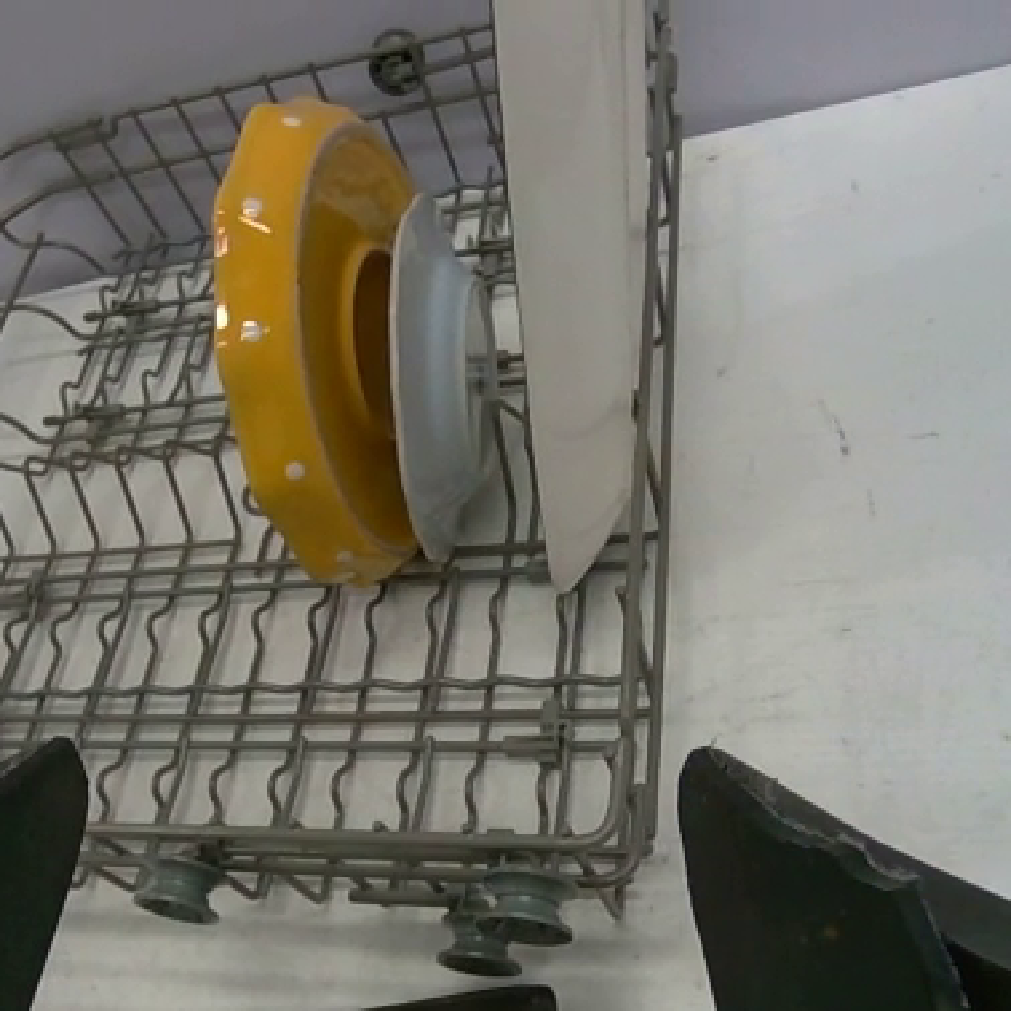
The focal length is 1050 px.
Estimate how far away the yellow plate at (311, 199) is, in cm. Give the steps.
Physical span ≈ 17.3 cm
Edge pixels: (311, 100), (315, 576)
Span in pixels = √((315 - 311)² + (576 - 100)²) = 476 px
Depth = focal length · physical span / span in pixels = 1050 · 17.3 / 476 = 38.2 cm
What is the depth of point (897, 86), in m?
0.546
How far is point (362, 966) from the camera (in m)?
0.405
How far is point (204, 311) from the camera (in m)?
0.644
